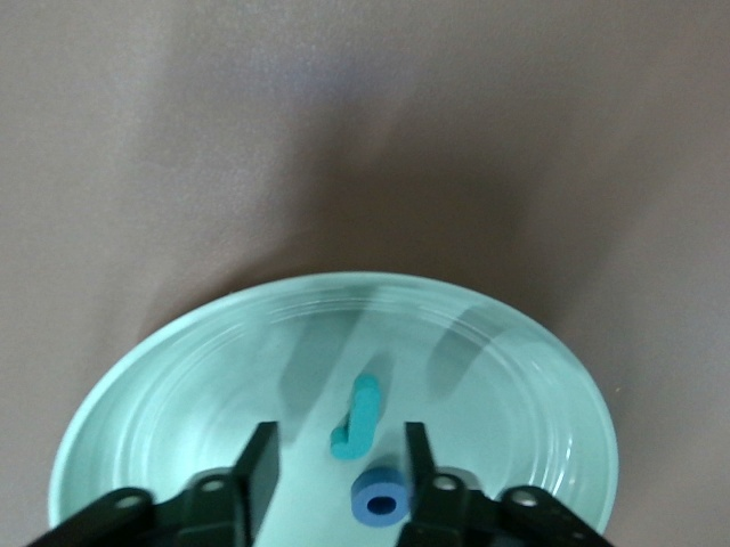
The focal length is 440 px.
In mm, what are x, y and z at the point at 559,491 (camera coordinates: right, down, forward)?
(75, 84, 173)

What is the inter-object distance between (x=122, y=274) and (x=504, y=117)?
0.131 meters

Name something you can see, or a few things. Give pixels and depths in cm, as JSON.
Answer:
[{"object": "plate", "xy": [172, 389], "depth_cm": 15.0}]

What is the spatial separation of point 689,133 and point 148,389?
0.648 ft

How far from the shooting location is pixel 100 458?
0.147 metres

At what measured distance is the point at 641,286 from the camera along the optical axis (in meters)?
0.164

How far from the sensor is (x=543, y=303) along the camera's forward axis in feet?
0.531

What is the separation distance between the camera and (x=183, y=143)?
0.130 meters

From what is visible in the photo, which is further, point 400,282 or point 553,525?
point 400,282

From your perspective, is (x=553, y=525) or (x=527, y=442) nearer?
(x=553, y=525)

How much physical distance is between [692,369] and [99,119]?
23.3cm

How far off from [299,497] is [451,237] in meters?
0.119

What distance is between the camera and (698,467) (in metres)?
0.200

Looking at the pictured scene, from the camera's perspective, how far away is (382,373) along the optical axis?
0.159 metres

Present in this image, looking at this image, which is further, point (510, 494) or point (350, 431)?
point (350, 431)

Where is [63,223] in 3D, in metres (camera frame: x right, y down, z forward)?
(-0.094, -0.017, 0.135)

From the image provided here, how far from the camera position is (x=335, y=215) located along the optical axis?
14.2cm

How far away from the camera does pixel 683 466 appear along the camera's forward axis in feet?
0.653
